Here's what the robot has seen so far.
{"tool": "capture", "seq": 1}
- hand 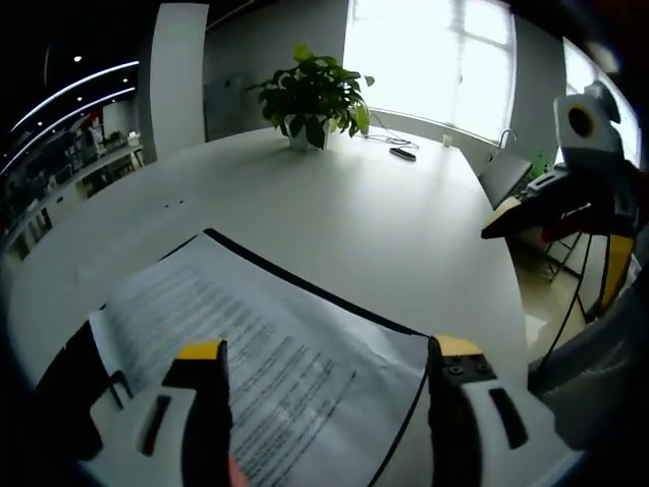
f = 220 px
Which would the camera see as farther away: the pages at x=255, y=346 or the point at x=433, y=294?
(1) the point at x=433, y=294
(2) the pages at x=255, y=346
(1) the point at x=433, y=294
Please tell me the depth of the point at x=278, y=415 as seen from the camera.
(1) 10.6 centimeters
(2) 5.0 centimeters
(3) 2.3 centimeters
(1) 10.6 centimeters
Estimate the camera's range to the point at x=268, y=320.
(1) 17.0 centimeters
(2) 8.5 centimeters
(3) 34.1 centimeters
(1) 17.0 centimeters
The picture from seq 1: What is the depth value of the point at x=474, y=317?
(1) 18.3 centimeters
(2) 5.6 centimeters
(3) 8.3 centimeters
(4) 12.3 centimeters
(1) 18.3 centimeters
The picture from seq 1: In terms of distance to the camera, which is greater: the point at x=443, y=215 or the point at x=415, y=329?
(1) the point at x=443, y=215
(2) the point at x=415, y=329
(1) the point at x=443, y=215
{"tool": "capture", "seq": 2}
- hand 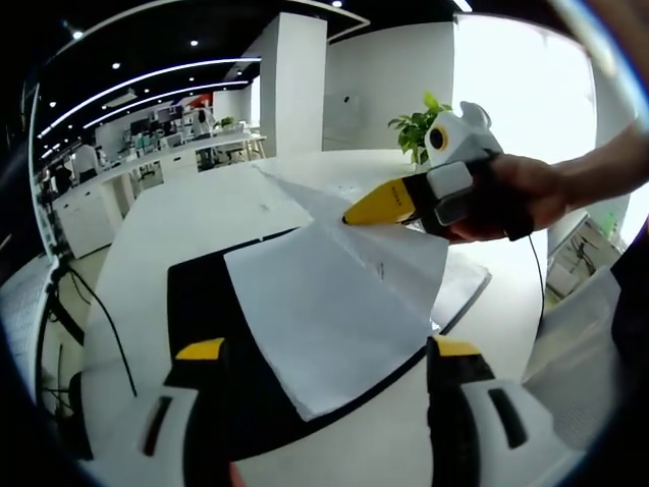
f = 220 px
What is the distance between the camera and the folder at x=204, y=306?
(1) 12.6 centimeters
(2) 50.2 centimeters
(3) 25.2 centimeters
(3) 25.2 centimeters
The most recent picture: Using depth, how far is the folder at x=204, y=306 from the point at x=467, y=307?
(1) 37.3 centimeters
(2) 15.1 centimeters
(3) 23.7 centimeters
(1) 37.3 centimeters
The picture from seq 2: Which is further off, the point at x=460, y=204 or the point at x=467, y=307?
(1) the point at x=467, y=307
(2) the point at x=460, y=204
(1) the point at x=467, y=307
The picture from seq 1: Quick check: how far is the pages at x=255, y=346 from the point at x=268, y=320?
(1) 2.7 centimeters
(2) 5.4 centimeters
(1) 2.7 centimeters
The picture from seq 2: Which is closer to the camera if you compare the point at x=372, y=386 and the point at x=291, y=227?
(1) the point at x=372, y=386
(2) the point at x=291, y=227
(1) the point at x=372, y=386
